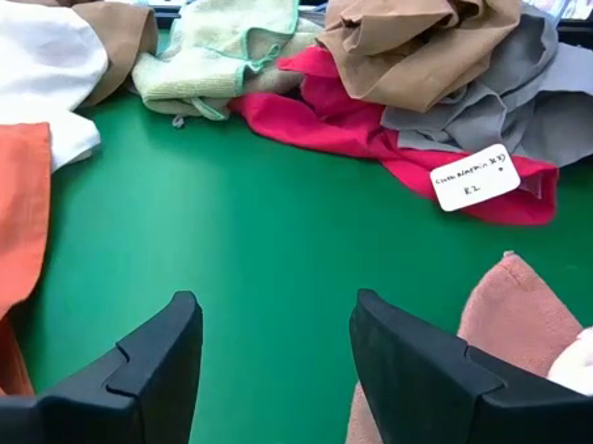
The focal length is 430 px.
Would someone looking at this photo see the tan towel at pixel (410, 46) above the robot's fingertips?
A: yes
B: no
A: yes
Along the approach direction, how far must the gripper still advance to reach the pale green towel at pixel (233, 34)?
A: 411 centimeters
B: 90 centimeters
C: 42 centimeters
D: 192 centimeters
C: 42 centimeters
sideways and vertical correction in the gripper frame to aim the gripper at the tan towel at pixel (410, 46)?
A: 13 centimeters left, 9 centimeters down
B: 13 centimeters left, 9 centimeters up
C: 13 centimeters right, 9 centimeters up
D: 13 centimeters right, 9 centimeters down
C: 13 centimeters right, 9 centimeters up
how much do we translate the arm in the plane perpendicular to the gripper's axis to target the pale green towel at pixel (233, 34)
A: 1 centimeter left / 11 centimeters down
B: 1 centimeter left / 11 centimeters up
B: 1 centimeter left / 11 centimeters up
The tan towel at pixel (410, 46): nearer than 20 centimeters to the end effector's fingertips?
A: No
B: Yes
A: No
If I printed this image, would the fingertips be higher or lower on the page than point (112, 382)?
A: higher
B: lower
A: higher
